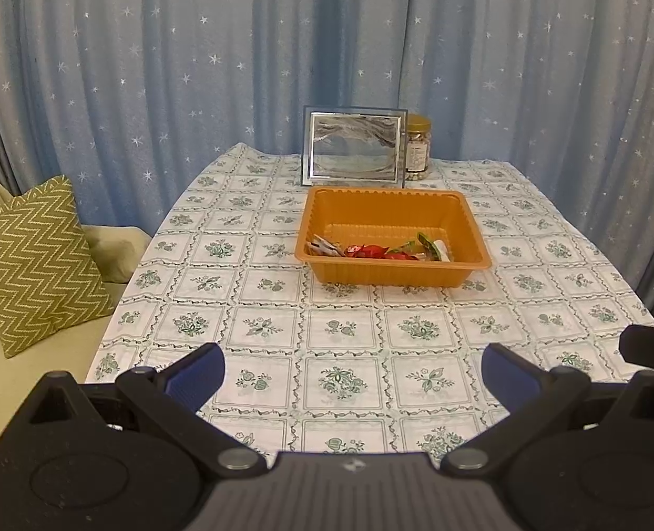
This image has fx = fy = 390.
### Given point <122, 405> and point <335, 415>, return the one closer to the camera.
point <122, 405>

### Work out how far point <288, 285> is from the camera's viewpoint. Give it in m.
0.567 meters

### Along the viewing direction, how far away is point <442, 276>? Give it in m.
0.533 meters

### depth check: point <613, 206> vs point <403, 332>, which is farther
point <613, 206>

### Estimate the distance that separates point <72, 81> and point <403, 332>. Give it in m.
1.145 meters

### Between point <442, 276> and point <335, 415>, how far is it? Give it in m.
0.254 meters

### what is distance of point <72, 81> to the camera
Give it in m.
0.895 meters

